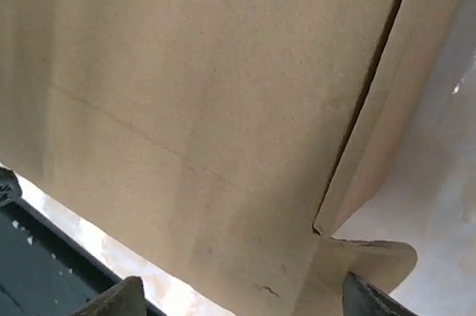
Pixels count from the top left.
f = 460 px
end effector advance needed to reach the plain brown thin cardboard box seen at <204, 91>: 0.038 m
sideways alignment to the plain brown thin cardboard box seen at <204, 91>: left by 0.011 m
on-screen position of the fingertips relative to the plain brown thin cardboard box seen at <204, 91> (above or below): below
